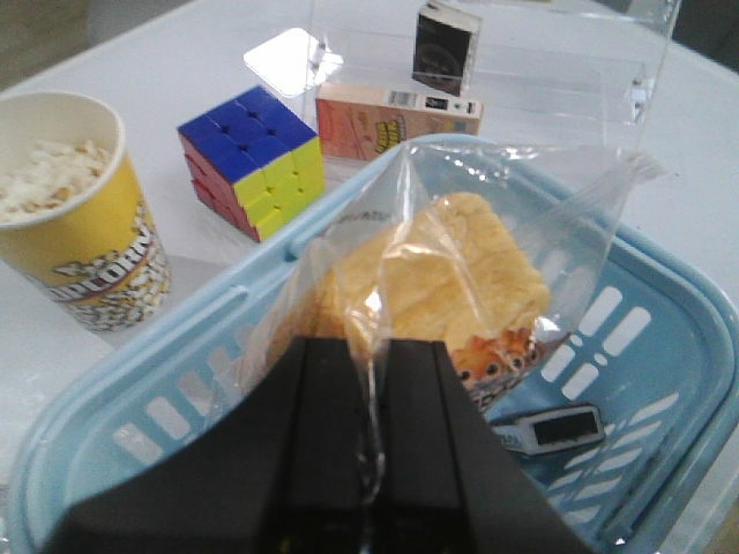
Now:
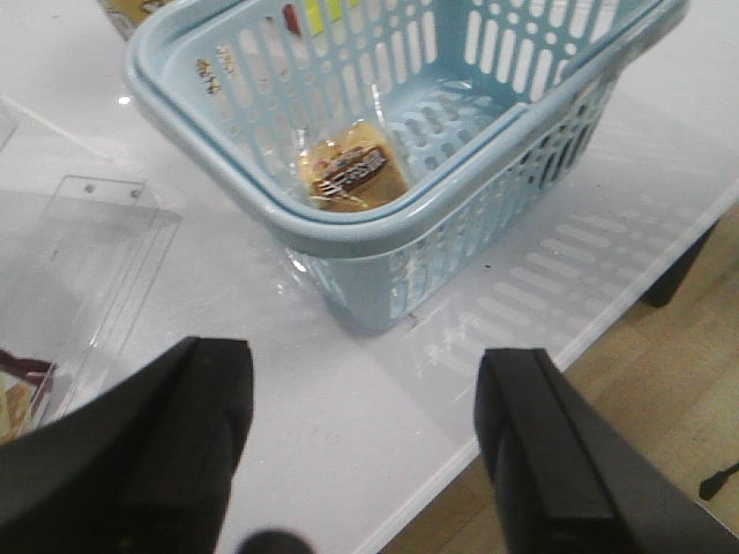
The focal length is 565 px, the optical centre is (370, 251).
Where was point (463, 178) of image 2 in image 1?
out of view
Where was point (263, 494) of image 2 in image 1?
out of view
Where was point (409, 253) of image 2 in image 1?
out of view
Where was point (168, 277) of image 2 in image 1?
out of view
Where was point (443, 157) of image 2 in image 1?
hidden
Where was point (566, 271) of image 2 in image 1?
out of view
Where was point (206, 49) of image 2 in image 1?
[131, 420]
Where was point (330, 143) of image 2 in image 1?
hidden
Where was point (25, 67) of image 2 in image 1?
out of view
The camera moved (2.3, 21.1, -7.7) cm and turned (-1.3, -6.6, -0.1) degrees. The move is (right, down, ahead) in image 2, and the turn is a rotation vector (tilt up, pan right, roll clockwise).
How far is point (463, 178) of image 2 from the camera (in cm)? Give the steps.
Match in image 1: out of view, so can't triangulate
Depth ≈ 27.1 cm
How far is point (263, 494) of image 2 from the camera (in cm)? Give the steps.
Match in image 1: out of view, so can't triangulate
Depth ≈ 37.9 cm
